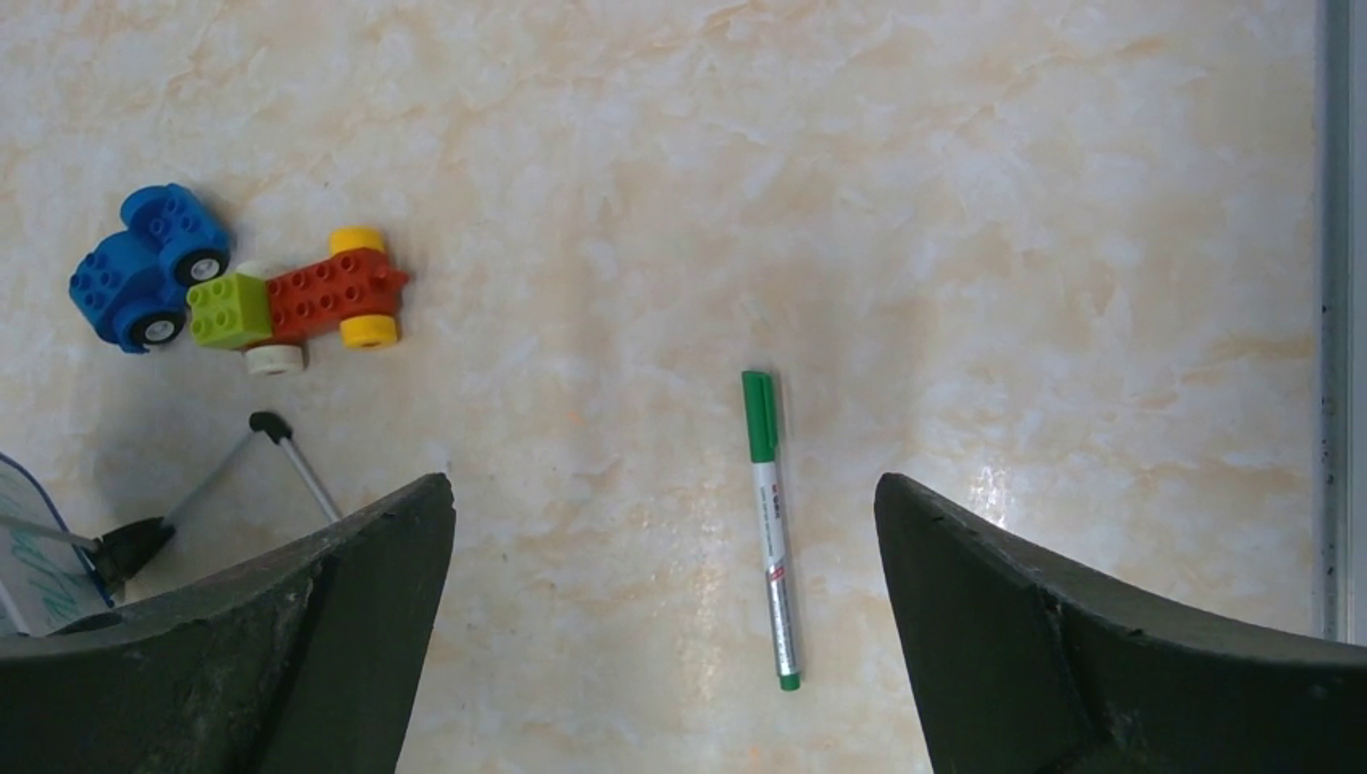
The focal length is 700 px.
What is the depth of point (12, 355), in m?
0.462
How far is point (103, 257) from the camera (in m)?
0.392
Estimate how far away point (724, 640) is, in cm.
32.1
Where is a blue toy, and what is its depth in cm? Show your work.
Pixel: (163, 257)
Edge pixels: (100, 337), (199, 202)
Size in the image = sqrt((199 - 100)**2 + (337 - 202)**2) = 167 px
Physical size ~ 9.5 cm
Distance from the camera = focal length * physical size / size in the image = 700 * 9.5 / 167 = 39.8 cm
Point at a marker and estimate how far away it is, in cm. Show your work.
Pixel: (761, 418)
Edge pixels: (756, 372), (791, 689)
Size in the image = sqrt((791 - 756)**2 + (689 - 372)**2) = 319 px
Physical size ~ 14.0 cm
Distance from the camera = focal length * physical size / size in the image = 700 * 14.0 / 319 = 30.7 cm
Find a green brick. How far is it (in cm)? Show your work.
Pixel: (229, 307)
Edge pixels: (192, 317), (268, 306)
Size in the image = sqrt((268 - 192)**2 + (317 - 306)**2) = 77 px
Physical size ~ 3.8 cm
Distance from the camera = focal length * physical size / size in the image = 700 * 3.8 / 77 = 34.5 cm
